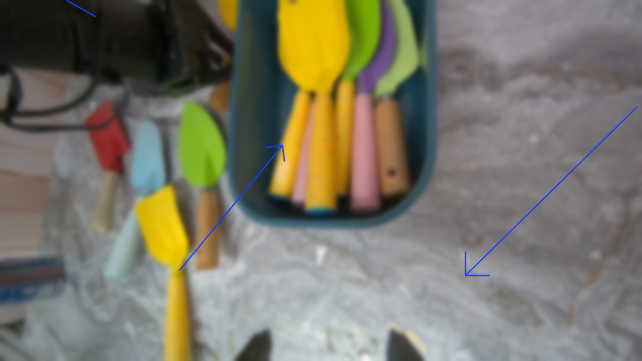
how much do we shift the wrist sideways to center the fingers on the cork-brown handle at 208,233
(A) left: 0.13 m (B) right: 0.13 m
A

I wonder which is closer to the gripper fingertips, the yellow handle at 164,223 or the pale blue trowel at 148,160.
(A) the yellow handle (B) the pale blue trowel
A

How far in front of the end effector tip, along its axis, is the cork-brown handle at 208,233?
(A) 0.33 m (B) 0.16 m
B

